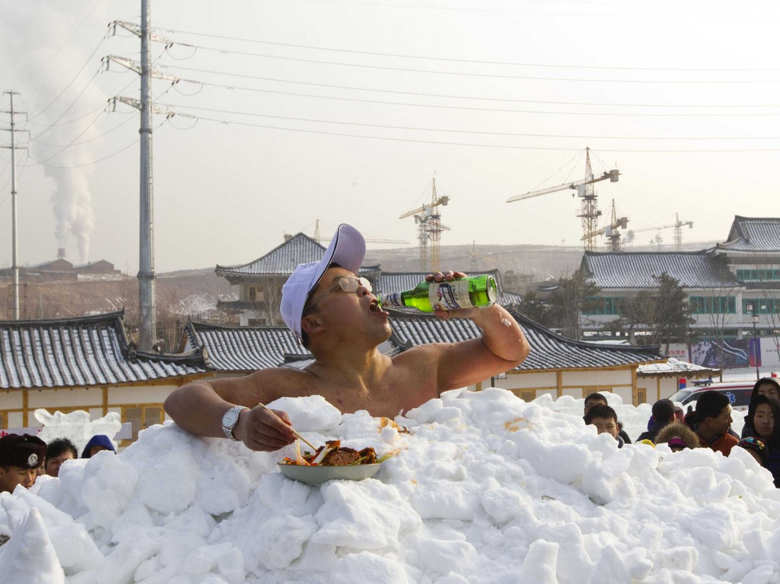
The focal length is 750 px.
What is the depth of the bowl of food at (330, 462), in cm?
189.7
